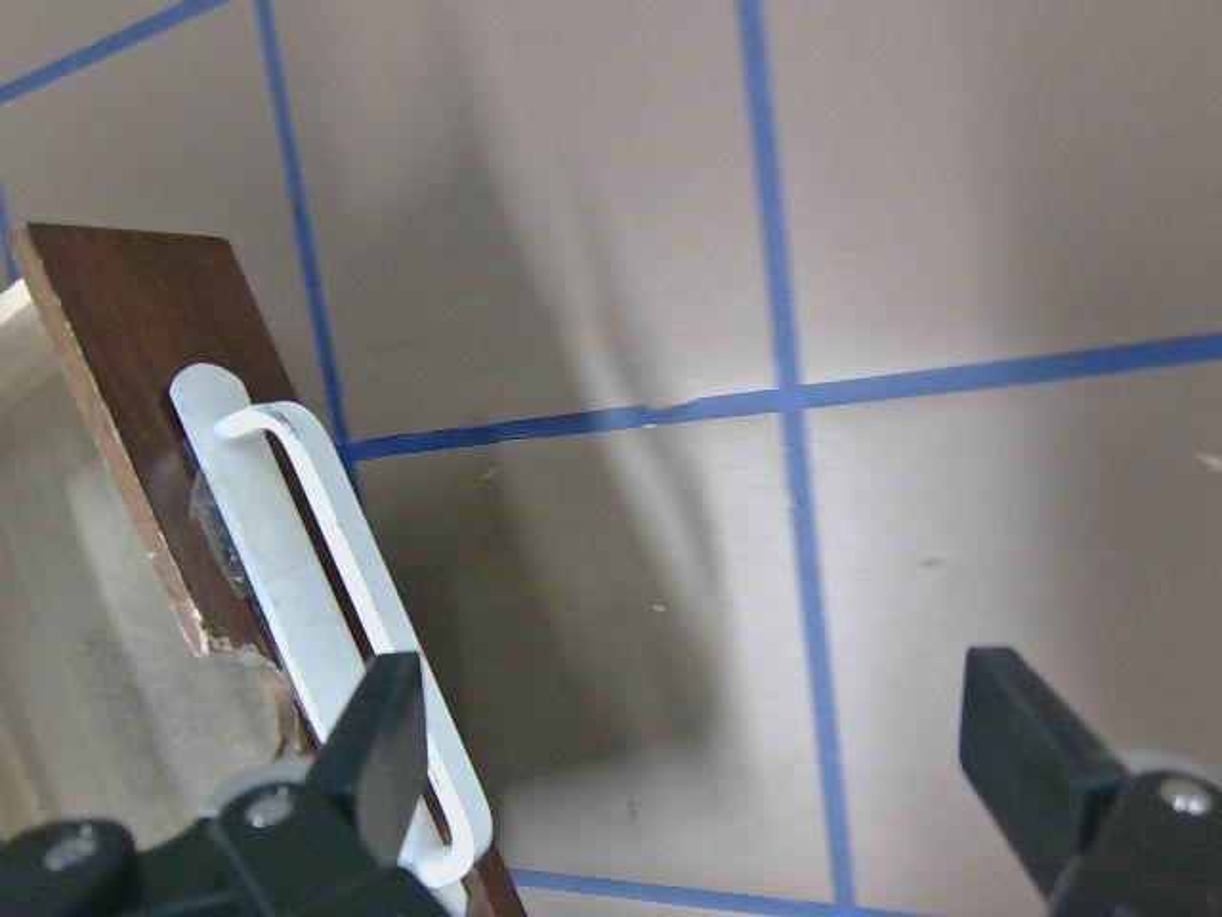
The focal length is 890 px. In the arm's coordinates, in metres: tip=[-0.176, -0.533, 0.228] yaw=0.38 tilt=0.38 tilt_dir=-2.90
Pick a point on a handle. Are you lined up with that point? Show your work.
Handle: pixel (316, 612)
Spot straight below the gripper: (868, 471)
Gap right in the image ≈ -0.144 m
Gap up in the image ≈ -0.026 m
Image right, in the arm's axes = (cos(yaw), sin(yaw)) = (cos(0.38), sin(0.38)) = (0.929, 0.371)
Image up, in the arm's axes = (-sin(yaw), cos(yaw)) = (-0.371, 0.929)
Move = gap right * image right + gap up * image up = -0.144 * (0.929, 0.371) + (-0.026) * (-0.371, 0.929) = (-0.124, -0.078) m
Target = tip + move = (-0.176, -0.533) + (-0.124, -0.078) = (-0.300, -0.611) m
Length of the move = sqrt((-0.124)^2 + (-0.078)^2) = 0.146 m
Lined up (within 0.02 m)? 0.146 >= 0.02, so no
